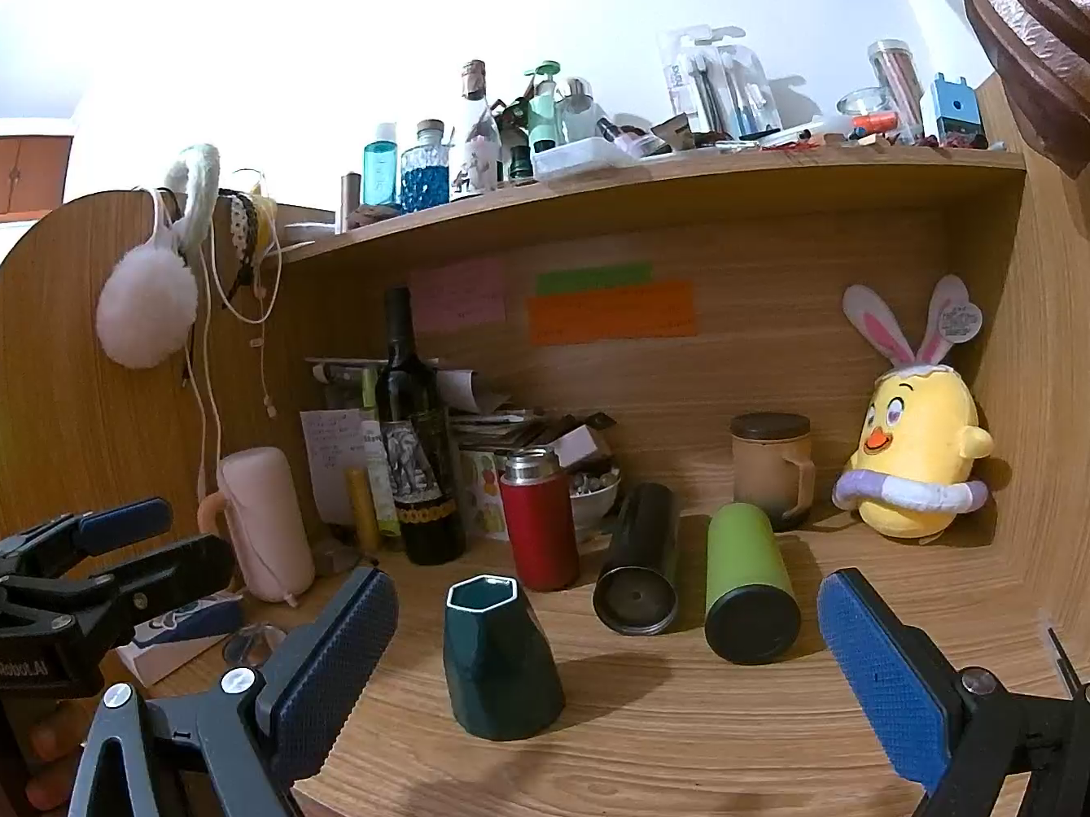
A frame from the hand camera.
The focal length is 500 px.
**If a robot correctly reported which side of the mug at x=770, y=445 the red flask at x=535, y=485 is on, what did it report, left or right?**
Left.

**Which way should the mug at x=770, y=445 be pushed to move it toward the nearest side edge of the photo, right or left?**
Right.

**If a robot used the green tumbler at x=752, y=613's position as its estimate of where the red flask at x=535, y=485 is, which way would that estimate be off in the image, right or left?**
Right.

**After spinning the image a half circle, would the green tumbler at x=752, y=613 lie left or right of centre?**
Left.

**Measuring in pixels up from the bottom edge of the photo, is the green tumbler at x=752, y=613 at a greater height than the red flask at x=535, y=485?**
No.

